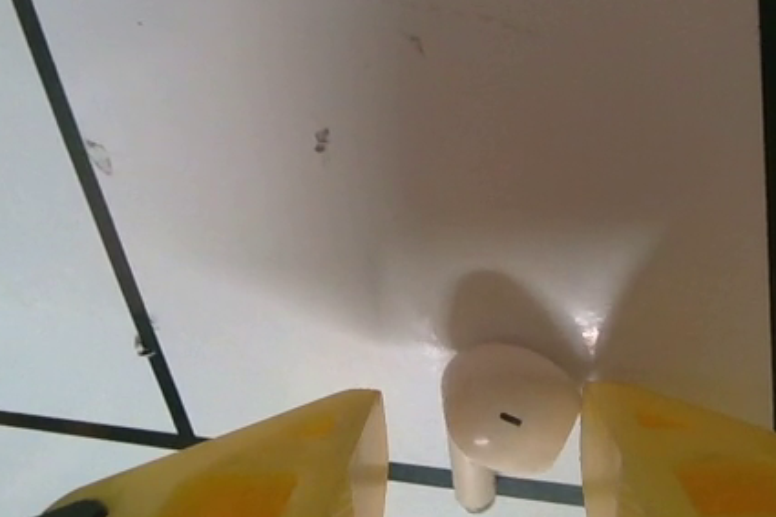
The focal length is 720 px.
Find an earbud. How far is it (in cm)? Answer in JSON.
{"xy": [512, 404], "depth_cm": 9.1}
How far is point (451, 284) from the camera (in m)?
0.097
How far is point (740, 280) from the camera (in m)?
0.083
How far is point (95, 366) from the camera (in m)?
0.130
